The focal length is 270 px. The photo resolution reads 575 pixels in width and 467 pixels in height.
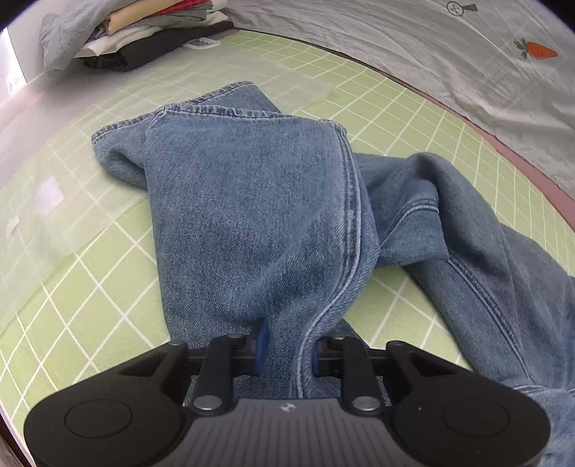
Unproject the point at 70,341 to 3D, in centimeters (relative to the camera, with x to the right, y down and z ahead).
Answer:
(-17.1, 6.3, 15.3)

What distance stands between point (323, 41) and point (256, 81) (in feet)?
0.69

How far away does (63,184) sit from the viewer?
0.701 ft

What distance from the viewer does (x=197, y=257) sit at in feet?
0.52

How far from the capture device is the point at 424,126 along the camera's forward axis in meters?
0.31

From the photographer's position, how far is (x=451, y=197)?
182mm

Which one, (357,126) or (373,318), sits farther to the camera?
(357,126)

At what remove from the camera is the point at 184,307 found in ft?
0.51

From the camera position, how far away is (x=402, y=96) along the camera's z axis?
338 millimetres

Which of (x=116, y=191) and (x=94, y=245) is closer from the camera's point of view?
(x=94, y=245)

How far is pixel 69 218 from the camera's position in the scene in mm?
197

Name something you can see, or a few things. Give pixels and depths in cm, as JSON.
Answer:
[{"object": "green grid mat", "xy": [107, 280], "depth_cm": 17.8}]

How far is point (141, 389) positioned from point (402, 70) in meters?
0.52

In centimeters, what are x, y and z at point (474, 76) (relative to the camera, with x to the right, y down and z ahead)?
(30.2, -29.9, 27.1)

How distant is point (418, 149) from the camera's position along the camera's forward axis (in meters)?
0.28

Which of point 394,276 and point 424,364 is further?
point 394,276

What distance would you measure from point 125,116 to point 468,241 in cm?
40.4

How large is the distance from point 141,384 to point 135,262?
150 mm
